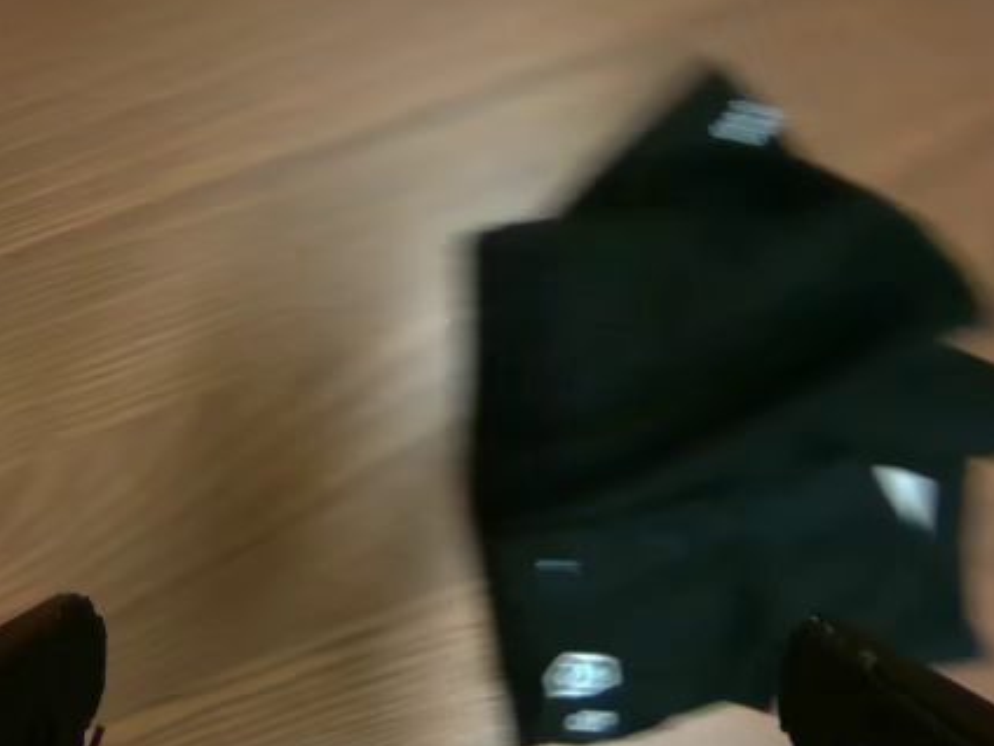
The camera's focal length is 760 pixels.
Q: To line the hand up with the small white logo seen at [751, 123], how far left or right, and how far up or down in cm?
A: right: 13.8 cm, up: 2.1 cm
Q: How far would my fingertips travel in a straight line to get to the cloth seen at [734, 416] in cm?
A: 24.2 cm
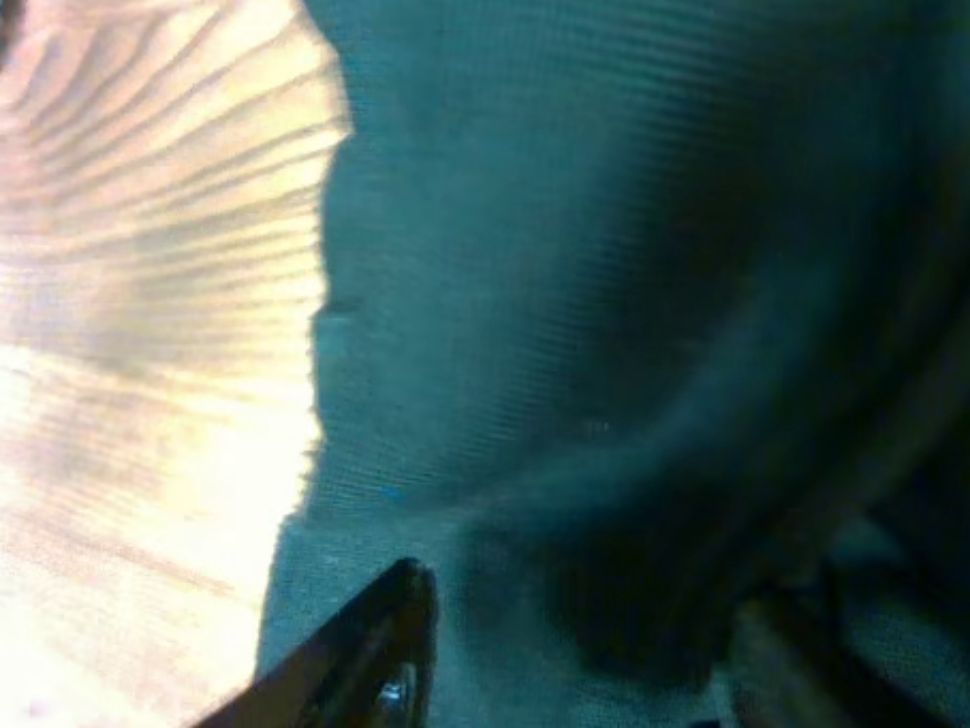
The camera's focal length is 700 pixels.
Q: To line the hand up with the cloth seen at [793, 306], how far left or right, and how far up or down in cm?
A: right: 4.0 cm, up: 2.5 cm
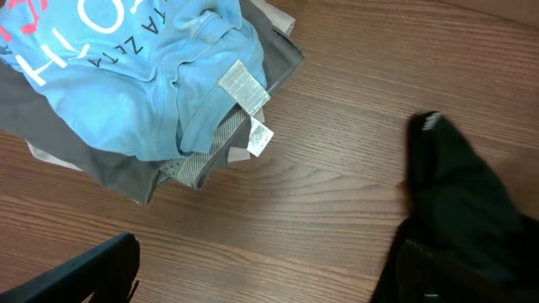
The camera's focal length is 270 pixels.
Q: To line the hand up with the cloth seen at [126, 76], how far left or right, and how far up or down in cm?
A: left: 13.1 cm, up: 2.5 cm
